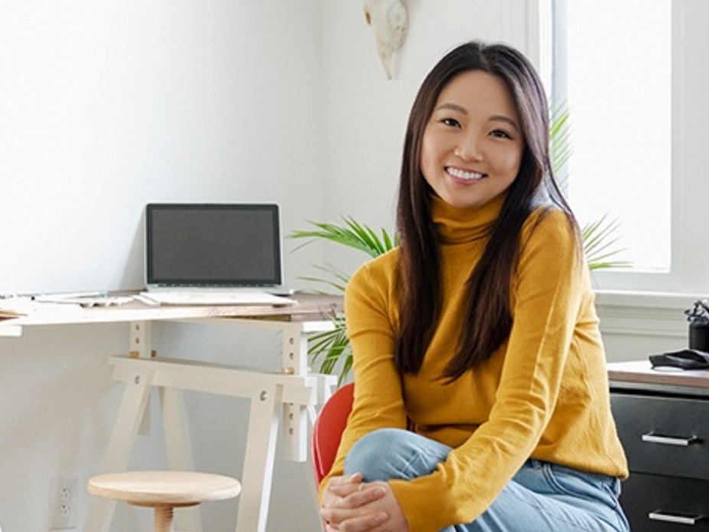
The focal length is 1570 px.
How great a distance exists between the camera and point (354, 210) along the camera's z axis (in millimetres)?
4017

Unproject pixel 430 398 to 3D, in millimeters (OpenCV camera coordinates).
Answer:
(102, 179, 2138)

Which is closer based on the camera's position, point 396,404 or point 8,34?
point 396,404

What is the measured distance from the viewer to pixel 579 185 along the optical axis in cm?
359

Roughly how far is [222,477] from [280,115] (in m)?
1.17

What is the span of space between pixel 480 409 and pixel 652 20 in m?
1.60

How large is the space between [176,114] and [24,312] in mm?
1142

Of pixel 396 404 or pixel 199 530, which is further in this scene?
pixel 199 530

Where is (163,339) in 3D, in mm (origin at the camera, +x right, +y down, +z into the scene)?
(-459, 178, 3764)

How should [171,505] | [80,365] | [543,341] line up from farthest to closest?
[80,365] > [171,505] > [543,341]

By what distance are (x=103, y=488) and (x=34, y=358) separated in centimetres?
59

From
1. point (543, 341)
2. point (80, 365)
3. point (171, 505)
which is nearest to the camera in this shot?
point (543, 341)

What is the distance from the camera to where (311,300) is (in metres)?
3.38

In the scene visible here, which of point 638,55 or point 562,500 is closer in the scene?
point 562,500

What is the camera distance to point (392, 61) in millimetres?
3882

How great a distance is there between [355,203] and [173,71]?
59 centimetres

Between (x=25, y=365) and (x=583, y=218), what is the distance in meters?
1.30

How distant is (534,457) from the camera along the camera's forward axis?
207cm

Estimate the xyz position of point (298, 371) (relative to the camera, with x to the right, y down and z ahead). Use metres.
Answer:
(-0.12, 0.22, 3.20)

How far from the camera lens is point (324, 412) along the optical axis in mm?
2287

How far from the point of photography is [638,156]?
349cm

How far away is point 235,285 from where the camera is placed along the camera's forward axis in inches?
138

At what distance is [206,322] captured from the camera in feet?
12.2
